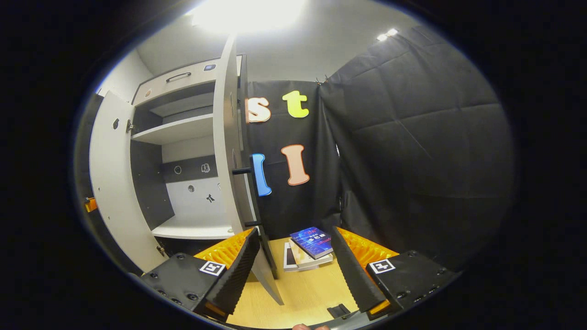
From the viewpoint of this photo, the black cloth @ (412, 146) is 468 mm away.
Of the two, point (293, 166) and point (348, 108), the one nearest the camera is point (348, 108).
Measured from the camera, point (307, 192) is 1090 mm away.
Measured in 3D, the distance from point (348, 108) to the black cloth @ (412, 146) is 504 mm.
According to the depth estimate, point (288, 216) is 1040 mm from the camera.
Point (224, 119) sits 168 mm from the camera.
